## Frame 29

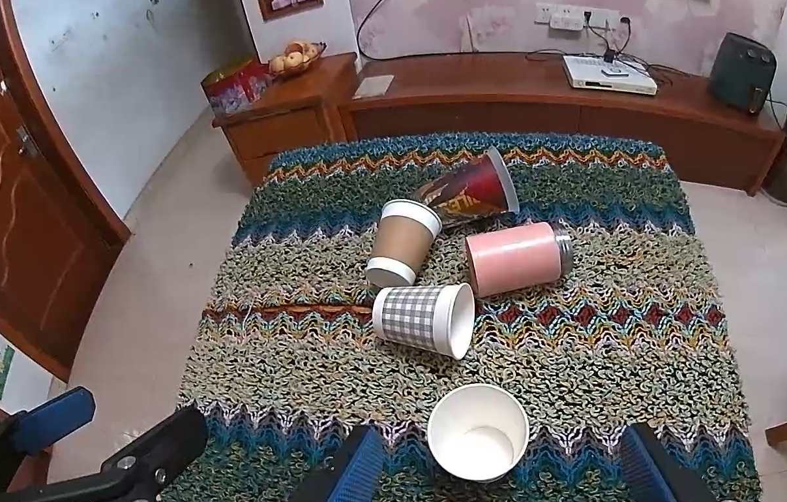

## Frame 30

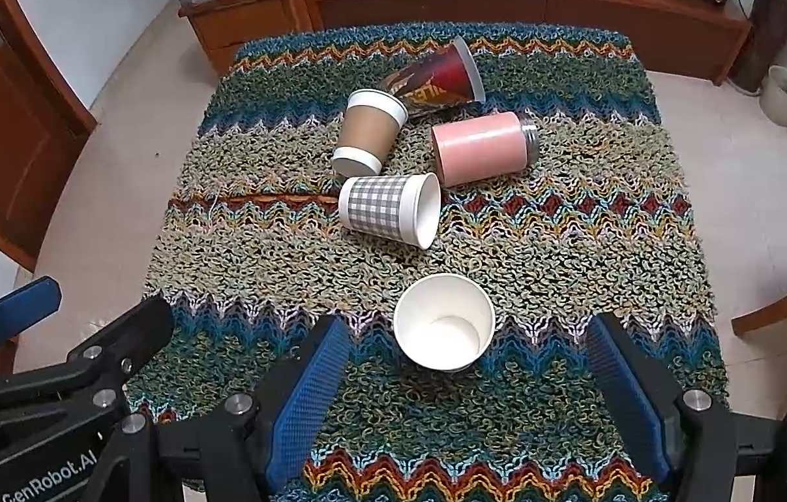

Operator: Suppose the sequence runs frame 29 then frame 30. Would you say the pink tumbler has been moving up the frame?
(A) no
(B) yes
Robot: B
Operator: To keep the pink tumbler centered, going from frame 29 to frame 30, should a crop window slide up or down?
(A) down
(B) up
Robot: B
